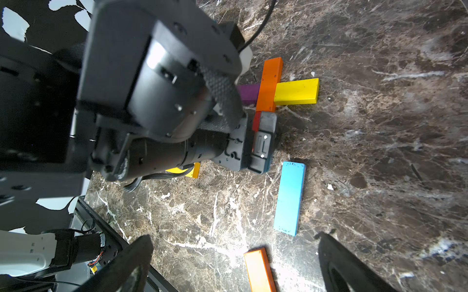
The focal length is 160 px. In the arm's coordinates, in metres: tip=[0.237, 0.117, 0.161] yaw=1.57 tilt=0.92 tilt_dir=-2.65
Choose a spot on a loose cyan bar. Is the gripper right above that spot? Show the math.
Loose cyan bar: at (290, 196)
Where the gripper would land: (291, 224)
Error right in the image ≈ 0.002 m
Error up in the image ≈ 0.032 m
Image right, in the arm's axes = (cos(yaw), sin(yaw)) = (cos(1.57), sin(1.57)) = (0.001, 1.000)
Image up, in the arm's axes = (-sin(yaw), cos(yaw)) = (-1.000, 0.001)
Move = error right · image right + error up · image up = 0.002 · (0.001, 1.000) + 0.032 · (-1.000, 0.001) = (-0.032, 0.002) m
New position = tip + move = (0.237, 0.117) + (-0.032, 0.002) = (0.205, 0.119) m
Distance to move = √((-0.032)² + 0.002²) = 0.032 m
Lined up (within 0.02 m)? 0.032 ≥ 0.02, so no
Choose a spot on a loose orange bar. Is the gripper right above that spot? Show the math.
Loose orange bar: at (258, 270)
Where the gripper would land: (291, 224)
Error right in the image ≈ -0.049 m
Error up in the image ≈ -0.055 m
Image right, in the arm's axes = (cos(yaw), sin(yaw)) = (cos(1.57), sin(1.57)) = (0.001, 1.000)
Image up, in the arm's axes = (-sin(yaw), cos(yaw)) = (-1.000, 0.001)
Move = error right · image right + error up · image up = -0.049 · (0.001, 1.000) + (-0.055) · (-1.000, 0.001) = (0.055, -0.049) m
New position = tip + move = (0.237, 0.117) + (0.055, -0.049) = (0.292, 0.068) m
Distance to move = √(0.055² + (-0.049)²) = 0.074 m
Lined up (within 0.02 m)? 0.074 ≥ 0.02, so no
